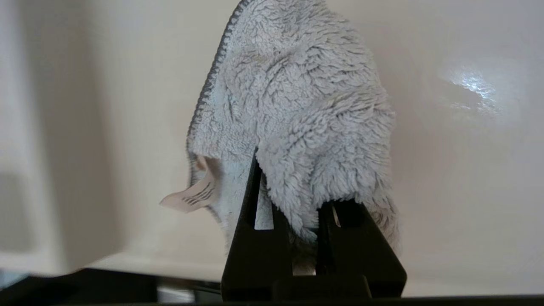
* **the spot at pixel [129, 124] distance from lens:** 221 millimeters
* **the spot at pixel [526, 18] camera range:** 142 millimeters
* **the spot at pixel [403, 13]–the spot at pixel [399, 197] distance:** 111 millimeters
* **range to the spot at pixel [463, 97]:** 156 millimeters
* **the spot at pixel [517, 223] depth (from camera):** 159 millimeters
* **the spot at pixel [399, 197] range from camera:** 175 millimeters
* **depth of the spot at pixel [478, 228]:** 165 millimeters
